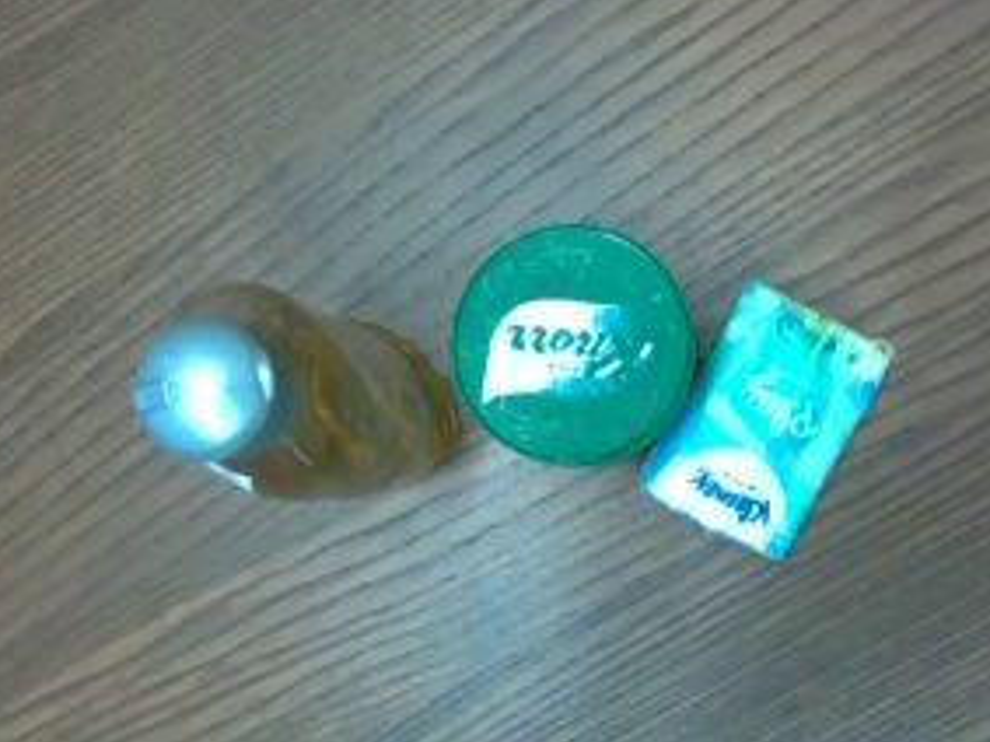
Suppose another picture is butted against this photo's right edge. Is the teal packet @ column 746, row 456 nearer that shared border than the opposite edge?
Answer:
Yes
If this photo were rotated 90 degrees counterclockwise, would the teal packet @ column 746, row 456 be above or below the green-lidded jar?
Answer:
Above
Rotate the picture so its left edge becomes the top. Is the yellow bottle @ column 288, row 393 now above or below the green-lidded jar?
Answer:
Above
